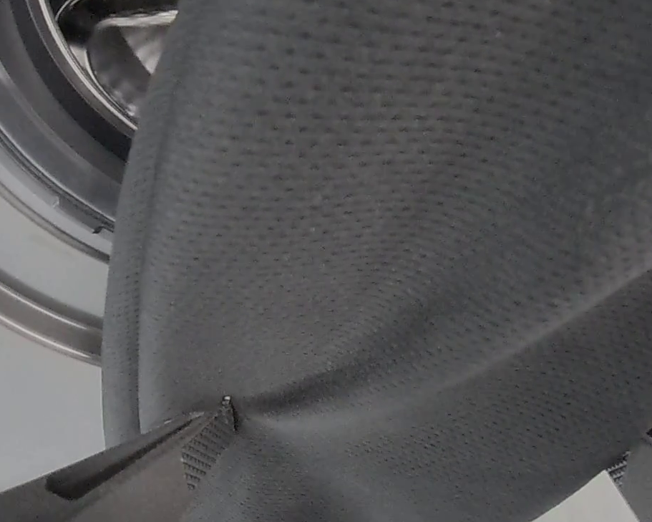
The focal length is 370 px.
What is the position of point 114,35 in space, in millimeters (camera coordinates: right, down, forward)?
(-234, -227, 331)

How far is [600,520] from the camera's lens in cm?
36.8

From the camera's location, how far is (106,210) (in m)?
0.139

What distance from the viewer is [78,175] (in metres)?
0.130

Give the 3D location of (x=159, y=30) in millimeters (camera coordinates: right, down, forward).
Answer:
(-185, -235, 340)

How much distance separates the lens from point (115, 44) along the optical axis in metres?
0.336

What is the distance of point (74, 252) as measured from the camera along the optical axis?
14.5 centimetres

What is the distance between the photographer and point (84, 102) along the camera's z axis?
16.1cm

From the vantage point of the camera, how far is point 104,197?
137 millimetres

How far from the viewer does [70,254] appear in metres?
0.146

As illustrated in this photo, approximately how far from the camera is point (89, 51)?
33.1 centimetres
